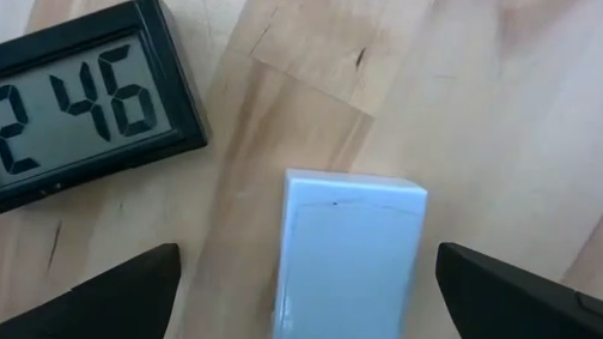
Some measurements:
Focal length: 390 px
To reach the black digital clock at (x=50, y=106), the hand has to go left.
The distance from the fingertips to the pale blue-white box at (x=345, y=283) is 1.7 cm.
